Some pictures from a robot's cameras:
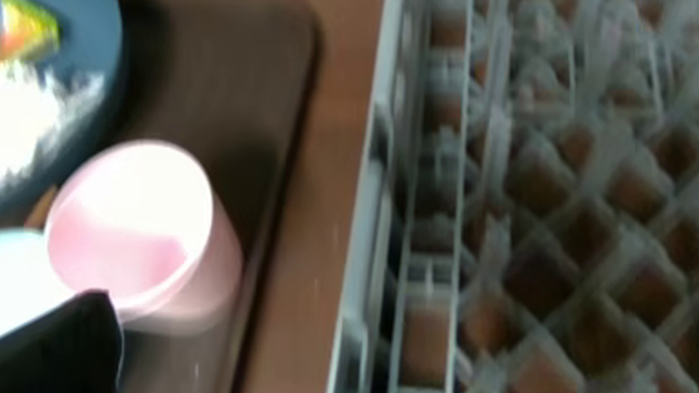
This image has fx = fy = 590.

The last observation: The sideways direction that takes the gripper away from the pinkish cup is right.
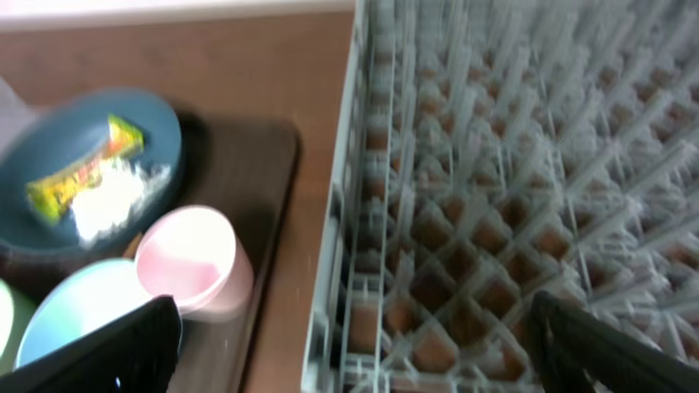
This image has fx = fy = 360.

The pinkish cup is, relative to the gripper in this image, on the left.
